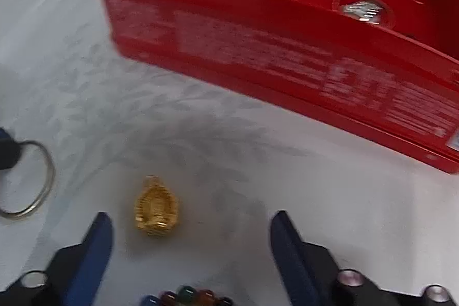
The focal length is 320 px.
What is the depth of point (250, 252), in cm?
12.9
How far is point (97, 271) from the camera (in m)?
0.091
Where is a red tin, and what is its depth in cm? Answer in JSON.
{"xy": [294, 52], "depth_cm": 13.8}
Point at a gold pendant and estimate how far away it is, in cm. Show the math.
Position in the image: (156, 206)
Edges: (133, 206), (179, 206)
Span in the image = 179 - 133 = 46 px
Real span ≈ 2.1 cm
Distance = focal length * real span / span in the image = 320 * 2.1 / 46 = 14.6 cm
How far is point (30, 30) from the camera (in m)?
0.245
